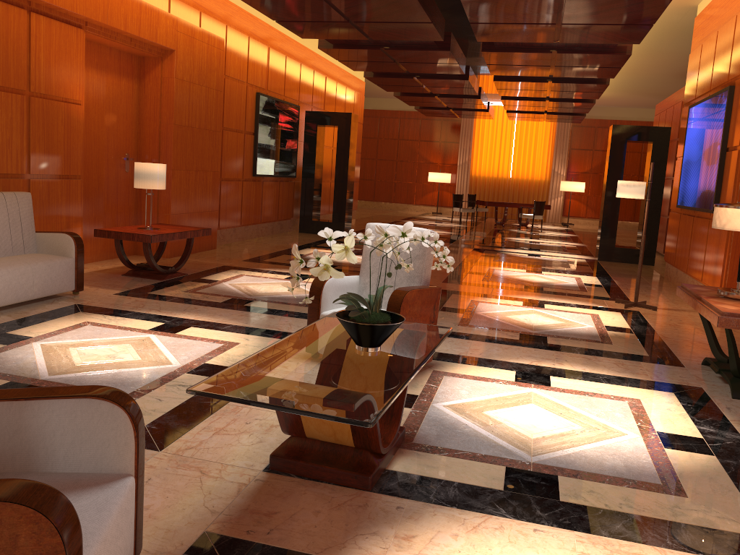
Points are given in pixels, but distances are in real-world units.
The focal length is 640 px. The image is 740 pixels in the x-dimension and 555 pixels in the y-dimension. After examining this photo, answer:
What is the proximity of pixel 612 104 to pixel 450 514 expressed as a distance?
21.5 m

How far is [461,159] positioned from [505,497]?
2153 centimetres

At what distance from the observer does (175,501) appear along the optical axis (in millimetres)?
2508

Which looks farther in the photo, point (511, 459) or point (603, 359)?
point (603, 359)

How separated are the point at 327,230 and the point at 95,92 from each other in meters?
5.79

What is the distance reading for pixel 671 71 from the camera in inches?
596

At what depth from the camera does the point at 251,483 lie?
2.68 metres

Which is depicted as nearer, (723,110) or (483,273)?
(723,110)

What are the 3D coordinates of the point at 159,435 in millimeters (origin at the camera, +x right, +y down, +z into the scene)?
(-1018, 887, 3095)

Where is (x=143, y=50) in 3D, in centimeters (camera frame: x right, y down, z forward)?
(-282, -250, 798)

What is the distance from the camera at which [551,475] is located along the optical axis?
2.95 metres

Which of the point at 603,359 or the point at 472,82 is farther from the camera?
the point at 472,82

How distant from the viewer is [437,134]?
23.9 metres

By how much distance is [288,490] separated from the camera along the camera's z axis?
265 cm

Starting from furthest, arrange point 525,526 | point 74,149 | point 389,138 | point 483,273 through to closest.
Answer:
1. point 389,138
2. point 483,273
3. point 74,149
4. point 525,526

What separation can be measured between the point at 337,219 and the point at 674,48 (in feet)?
24.7

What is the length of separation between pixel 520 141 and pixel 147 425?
70.4ft

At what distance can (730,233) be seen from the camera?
22.8 ft

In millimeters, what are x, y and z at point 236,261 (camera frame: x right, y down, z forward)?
(-1823, 138, 8756)

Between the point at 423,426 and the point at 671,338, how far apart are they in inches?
139

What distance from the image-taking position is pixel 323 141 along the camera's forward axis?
44.1 ft

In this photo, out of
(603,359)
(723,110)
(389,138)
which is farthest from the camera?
(389,138)

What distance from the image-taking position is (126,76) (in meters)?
8.22
